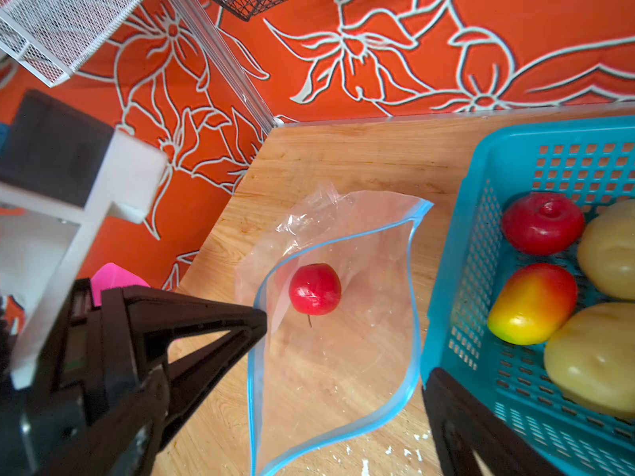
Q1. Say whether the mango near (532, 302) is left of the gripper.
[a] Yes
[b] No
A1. b

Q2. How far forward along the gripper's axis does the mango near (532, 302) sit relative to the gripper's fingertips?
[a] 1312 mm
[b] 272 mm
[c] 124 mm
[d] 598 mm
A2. c

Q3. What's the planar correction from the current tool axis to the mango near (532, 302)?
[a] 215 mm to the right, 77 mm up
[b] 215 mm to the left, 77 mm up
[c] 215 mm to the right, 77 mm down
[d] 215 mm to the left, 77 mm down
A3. c

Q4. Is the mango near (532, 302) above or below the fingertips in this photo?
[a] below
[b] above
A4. b

